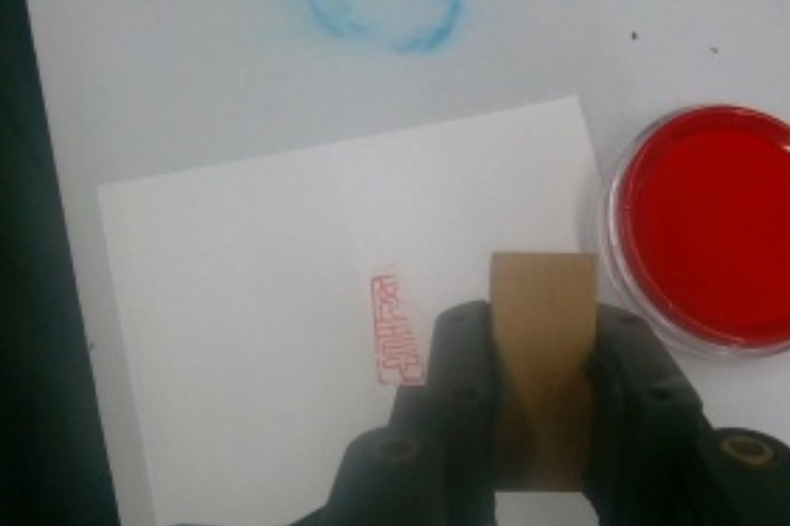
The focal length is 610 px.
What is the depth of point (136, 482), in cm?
16.2
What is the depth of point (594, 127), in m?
0.198
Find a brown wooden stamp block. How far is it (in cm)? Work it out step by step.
Location: (541, 338)
Opposite edges: (544, 254), (544, 490)
Size in pixels = 490 − 254 = 236 px
Real size ≈ 3.6 cm
Distance from the camera = focal length × real size / size in pixels = 610 × 3.6 / 236 = 9.3 cm
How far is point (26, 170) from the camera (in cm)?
17.1
